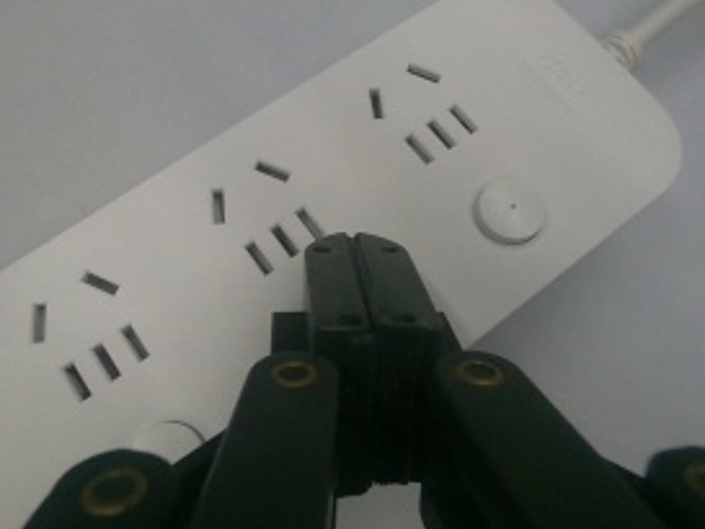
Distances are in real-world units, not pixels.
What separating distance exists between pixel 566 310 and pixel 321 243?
74mm

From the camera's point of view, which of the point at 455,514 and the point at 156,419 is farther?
the point at 156,419

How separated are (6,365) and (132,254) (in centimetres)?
3.2

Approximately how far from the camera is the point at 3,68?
152 millimetres

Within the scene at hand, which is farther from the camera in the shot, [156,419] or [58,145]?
[58,145]

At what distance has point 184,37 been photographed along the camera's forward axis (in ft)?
0.530

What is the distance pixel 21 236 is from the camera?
0.138m

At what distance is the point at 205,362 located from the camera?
0.344ft

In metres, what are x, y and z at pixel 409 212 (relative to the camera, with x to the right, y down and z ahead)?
(0.011, -0.011, 0.118)

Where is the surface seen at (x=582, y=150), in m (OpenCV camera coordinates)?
(0.049, -0.025, 0.127)

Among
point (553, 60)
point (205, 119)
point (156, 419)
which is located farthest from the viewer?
point (205, 119)

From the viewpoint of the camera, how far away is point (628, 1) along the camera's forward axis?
18.1 centimetres

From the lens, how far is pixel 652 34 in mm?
155

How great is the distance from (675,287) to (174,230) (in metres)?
0.129

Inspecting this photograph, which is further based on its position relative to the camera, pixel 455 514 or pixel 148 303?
pixel 148 303

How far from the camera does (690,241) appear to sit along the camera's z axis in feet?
0.528

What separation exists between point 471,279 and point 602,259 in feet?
0.193

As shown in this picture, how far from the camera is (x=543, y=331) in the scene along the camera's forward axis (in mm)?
149

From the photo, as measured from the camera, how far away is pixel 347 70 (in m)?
0.127

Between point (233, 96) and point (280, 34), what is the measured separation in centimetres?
2.5

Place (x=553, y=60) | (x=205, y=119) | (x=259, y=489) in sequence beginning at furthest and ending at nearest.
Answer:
(x=205, y=119) > (x=553, y=60) > (x=259, y=489)

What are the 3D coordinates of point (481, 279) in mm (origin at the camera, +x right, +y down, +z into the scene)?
(25, 3, 116)

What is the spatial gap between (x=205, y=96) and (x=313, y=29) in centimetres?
3.9
